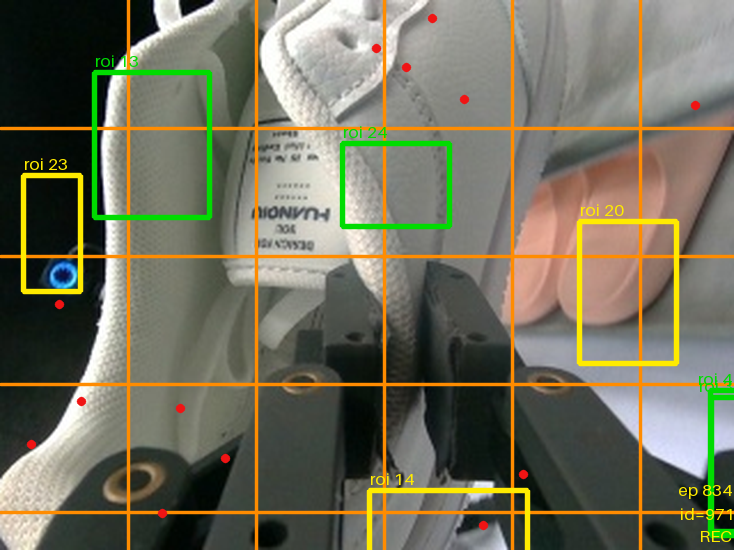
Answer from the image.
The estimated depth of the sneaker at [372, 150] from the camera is 9.8 cm.
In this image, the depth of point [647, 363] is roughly 34.0 cm.
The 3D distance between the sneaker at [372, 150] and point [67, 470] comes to 9.0 cm.
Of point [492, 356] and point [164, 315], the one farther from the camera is point [164, 315].
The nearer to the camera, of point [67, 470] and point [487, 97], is point [67, 470].
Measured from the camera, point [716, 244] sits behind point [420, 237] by 21.5 cm.
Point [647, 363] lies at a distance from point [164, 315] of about 32.3 cm.
